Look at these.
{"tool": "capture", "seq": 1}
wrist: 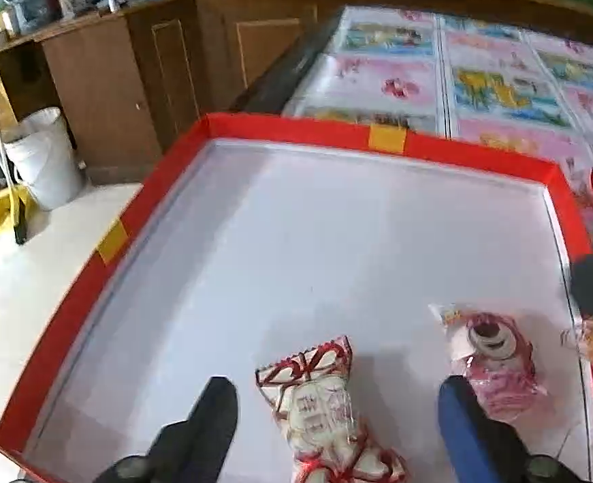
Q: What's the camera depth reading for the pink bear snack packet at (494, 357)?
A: 15.2 cm
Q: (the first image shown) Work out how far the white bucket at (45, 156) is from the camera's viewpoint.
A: 150.9 cm
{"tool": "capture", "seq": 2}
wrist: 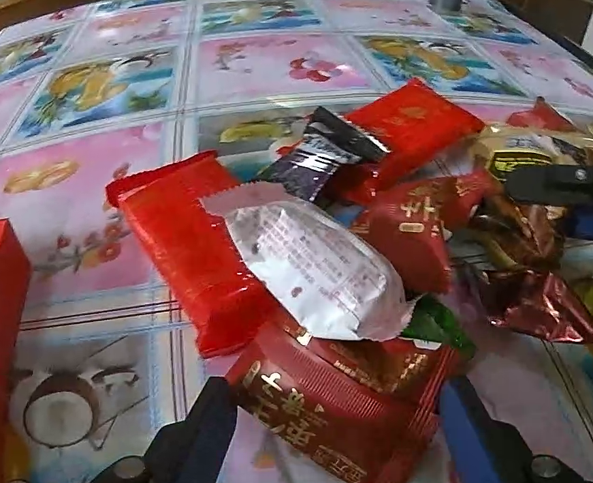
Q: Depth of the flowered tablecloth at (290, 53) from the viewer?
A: 33.0 cm
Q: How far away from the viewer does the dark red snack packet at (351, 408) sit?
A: 10.6 cm
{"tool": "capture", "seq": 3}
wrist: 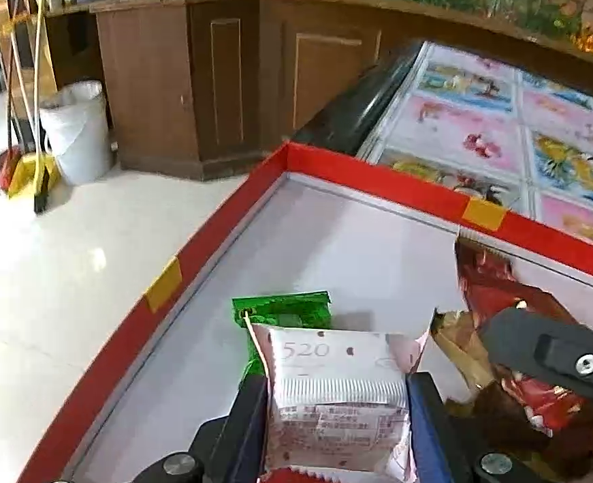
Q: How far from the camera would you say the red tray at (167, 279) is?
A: 18.1 cm
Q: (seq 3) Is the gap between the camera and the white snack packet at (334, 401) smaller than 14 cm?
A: Yes
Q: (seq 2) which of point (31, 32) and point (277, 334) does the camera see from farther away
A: Point (31, 32)
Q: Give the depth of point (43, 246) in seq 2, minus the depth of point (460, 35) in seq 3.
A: -93.7 cm
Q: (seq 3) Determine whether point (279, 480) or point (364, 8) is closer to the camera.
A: Point (279, 480)
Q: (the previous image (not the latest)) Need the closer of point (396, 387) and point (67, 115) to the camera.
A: Point (396, 387)
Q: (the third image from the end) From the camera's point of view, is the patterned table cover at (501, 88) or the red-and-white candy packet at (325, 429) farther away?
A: The patterned table cover
